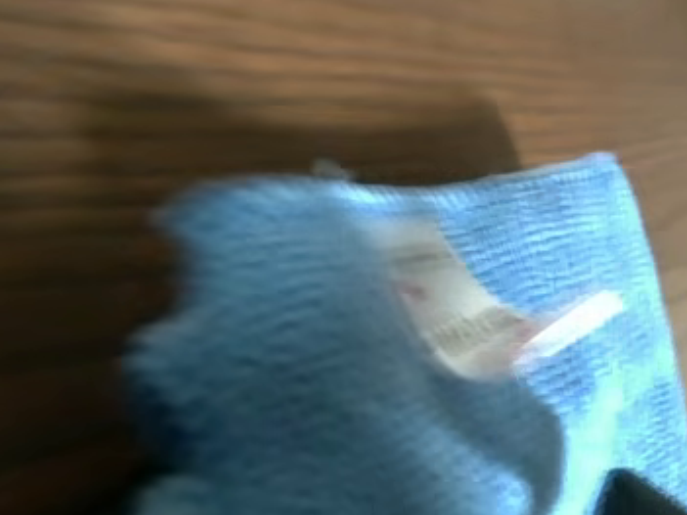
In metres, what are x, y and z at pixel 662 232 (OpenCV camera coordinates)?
(0.145, -0.011, 0.280)

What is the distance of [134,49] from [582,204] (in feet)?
0.425

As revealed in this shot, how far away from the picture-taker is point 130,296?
0.331 ft

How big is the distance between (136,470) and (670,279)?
0.260 metres

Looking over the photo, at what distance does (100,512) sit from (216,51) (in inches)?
3.18

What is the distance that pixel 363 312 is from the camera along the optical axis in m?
0.108

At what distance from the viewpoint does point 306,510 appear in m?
0.093

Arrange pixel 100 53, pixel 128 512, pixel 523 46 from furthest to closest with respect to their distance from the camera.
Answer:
pixel 523 46
pixel 100 53
pixel 128 512

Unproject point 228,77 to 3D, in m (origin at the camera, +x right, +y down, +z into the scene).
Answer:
(-0.021, -0.033, 0.120)

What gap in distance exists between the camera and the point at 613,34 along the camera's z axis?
269 millimetres

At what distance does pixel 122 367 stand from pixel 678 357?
0.254m

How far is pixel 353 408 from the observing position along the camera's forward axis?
100 mm

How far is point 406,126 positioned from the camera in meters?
0.157

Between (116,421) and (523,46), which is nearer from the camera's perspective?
(116,421)

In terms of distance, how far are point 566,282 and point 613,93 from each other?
0.129m

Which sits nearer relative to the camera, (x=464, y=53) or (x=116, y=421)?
(x=116, y=421)

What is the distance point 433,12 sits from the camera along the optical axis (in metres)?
0.172

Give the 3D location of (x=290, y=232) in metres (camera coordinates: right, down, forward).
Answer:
(-0.009, -0.004, 0.106)

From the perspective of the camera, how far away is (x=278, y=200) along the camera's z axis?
0.109m

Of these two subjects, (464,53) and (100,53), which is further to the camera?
(464,53)

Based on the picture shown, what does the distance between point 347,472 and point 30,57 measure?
0.254 ft

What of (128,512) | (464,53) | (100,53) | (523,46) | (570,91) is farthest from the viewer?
(570,91)

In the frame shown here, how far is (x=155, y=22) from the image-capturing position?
111 millimetres
